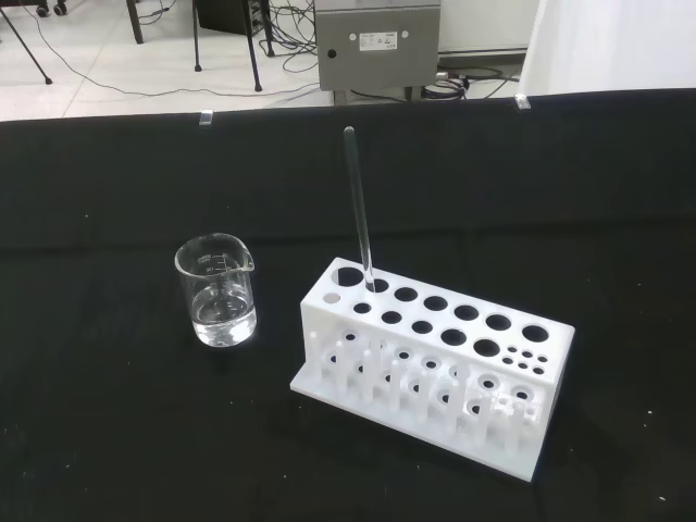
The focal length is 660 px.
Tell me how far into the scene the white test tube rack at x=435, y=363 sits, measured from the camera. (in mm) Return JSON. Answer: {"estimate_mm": 559}
